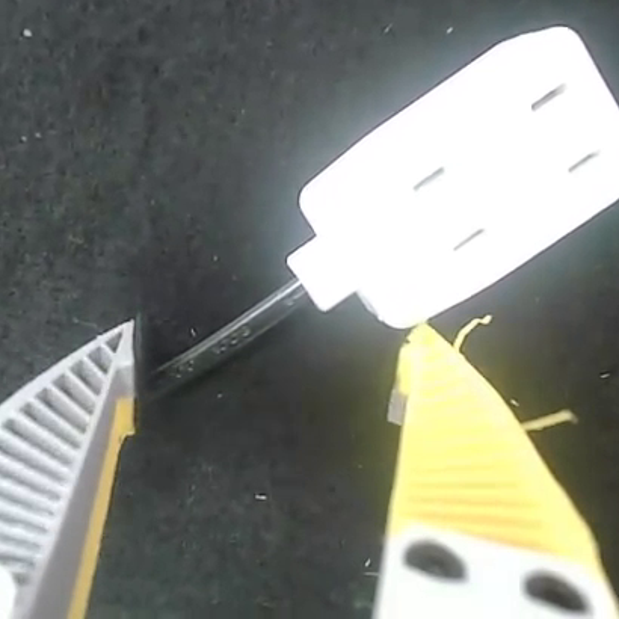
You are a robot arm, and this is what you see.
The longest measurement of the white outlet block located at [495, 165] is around 5.4 cm.
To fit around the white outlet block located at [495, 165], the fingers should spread 3.0 cm.
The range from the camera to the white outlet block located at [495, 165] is 10.5 cm.
